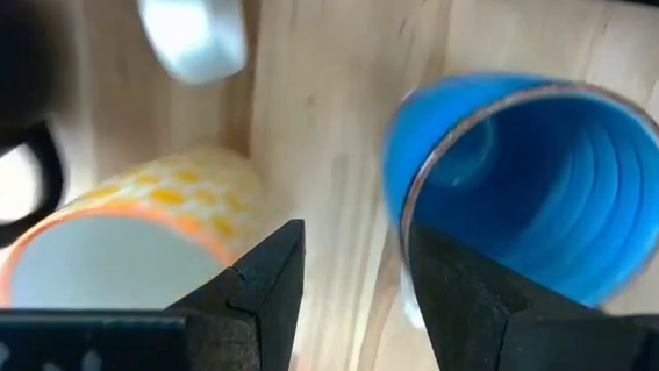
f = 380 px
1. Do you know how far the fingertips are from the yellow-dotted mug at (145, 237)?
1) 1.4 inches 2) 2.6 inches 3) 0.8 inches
2
